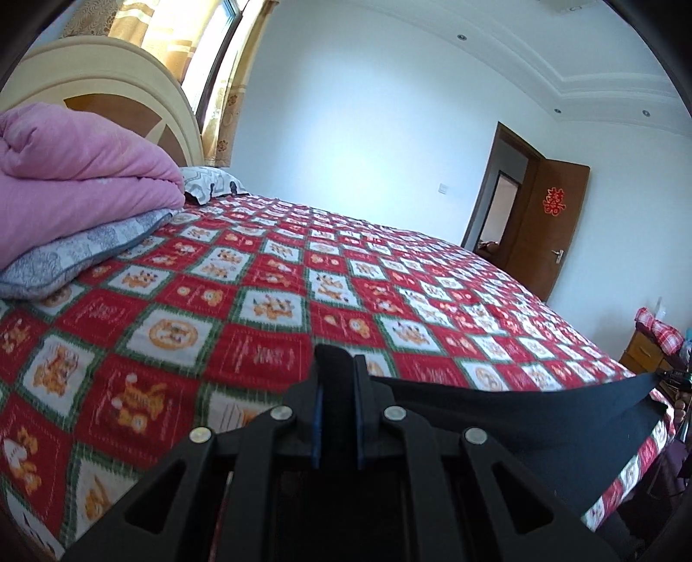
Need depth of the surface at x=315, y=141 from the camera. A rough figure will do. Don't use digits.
two thousand thirty-four millimetres
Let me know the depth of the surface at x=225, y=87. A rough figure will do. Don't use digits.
one thousand one hundred seventy-three millimetres
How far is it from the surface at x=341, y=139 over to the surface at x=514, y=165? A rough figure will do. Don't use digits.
three thousand seven hundred eighty-seven millimetres
